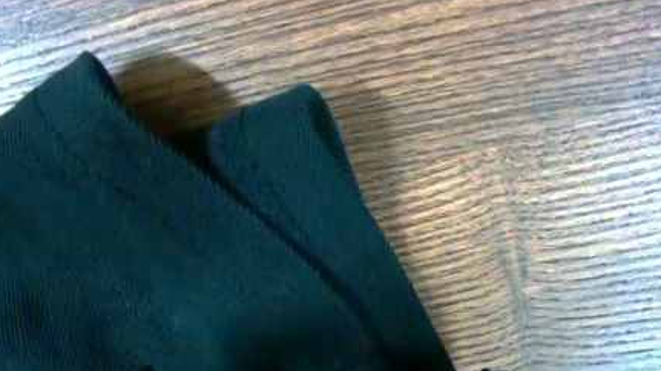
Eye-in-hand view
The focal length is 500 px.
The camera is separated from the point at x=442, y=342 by 108 millimeters.
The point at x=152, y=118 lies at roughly 113 millimeters from the camera.
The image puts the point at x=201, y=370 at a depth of 109 millimeters.
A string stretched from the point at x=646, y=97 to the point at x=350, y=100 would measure 59 millimeters.
